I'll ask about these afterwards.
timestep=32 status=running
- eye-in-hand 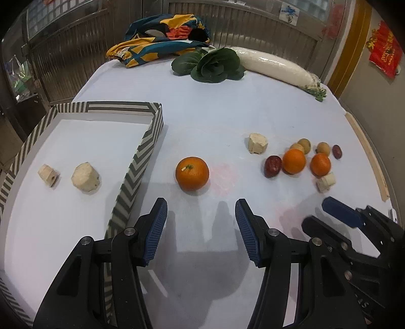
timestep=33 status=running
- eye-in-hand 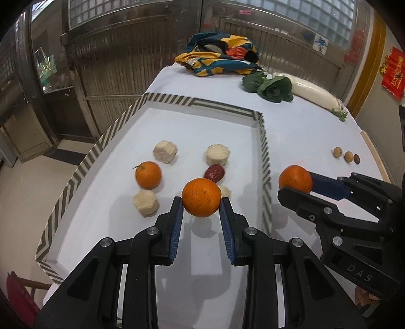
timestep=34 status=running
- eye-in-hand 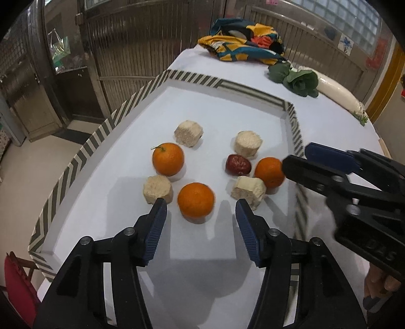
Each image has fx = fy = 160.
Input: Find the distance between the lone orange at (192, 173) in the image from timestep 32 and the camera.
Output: Looks like 13.7 cm.
